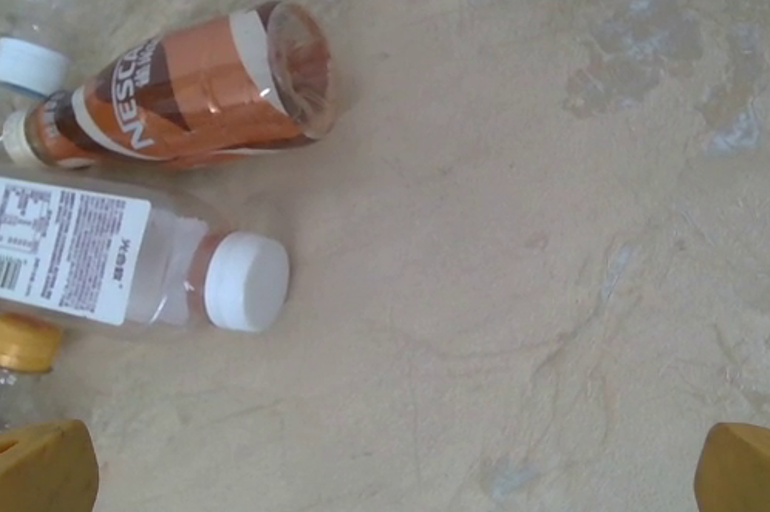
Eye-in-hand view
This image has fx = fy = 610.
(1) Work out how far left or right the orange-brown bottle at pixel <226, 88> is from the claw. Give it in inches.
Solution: 2.5 left
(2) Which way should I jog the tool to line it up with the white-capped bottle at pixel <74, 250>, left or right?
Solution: left
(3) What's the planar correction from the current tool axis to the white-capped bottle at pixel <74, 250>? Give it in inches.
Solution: 5.4 left, 2.0 down
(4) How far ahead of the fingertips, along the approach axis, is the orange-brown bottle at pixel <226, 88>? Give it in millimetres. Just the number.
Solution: 157
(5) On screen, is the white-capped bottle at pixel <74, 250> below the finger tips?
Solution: no
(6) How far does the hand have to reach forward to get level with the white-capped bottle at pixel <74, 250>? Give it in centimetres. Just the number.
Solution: 15.6
